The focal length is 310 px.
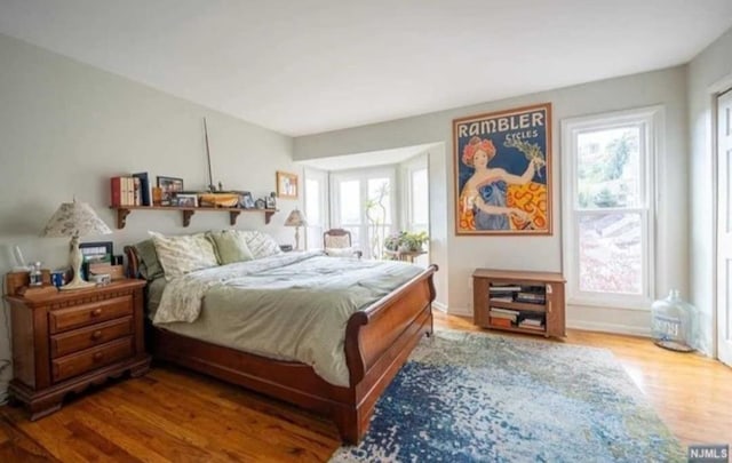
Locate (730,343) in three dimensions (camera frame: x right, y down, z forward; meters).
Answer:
(2.72, 0.84, 2.35)

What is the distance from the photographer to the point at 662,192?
9.58 ft

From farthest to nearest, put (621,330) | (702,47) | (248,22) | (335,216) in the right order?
(335,216)
(621,330)
(702,47)
(248,22)

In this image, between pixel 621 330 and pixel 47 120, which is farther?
pixel 621 330

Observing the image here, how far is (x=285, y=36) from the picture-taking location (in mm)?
2203

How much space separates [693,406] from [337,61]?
132 inches

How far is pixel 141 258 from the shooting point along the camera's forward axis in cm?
264

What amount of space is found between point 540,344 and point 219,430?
8.73ft

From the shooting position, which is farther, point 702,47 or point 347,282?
point 702,47

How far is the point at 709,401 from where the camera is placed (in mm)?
1945

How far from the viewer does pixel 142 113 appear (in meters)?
2.90

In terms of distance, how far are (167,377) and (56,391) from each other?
2.04ft

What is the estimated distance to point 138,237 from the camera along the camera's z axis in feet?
9.44

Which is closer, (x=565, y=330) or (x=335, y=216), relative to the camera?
(x=565, y=330)

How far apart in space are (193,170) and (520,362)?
11.9 feet

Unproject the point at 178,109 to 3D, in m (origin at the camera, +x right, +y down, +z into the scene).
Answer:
(-1.91, -1.25, 3.21)

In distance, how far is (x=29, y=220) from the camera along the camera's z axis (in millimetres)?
2215

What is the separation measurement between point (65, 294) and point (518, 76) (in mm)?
3931

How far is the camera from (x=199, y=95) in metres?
3.19

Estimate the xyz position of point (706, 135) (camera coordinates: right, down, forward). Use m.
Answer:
(2.77, -0.78, 2.56)

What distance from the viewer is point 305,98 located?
3332 mm

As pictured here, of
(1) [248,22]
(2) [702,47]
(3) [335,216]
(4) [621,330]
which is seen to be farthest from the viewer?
(3) [335,216]

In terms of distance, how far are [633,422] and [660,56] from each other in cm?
286
